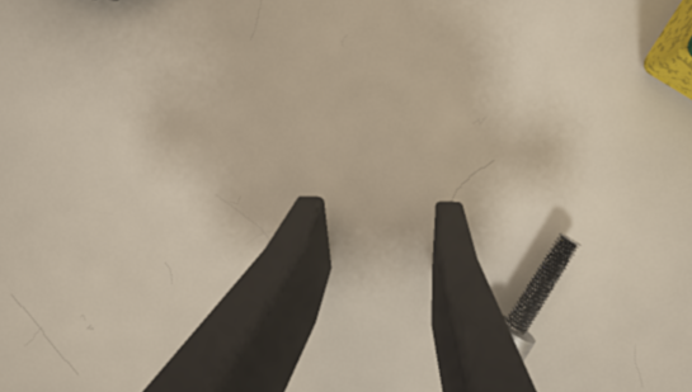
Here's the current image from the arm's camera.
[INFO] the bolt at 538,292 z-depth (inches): 3.9
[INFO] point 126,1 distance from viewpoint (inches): 4.7
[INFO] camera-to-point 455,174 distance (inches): 4.2
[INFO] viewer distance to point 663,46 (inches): 3.4
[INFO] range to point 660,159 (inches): 3.8
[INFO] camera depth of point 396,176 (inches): 4.4
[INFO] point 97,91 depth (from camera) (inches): 4.9
